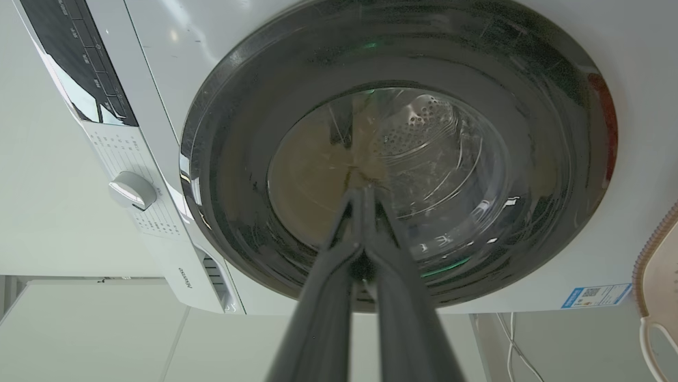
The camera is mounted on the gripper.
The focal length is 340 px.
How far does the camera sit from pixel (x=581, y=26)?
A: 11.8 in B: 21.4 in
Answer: A: 11.8 in
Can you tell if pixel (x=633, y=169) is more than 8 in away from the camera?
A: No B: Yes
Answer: B: Yes
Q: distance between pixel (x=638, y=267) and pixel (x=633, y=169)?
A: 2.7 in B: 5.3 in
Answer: B: 5.3 in
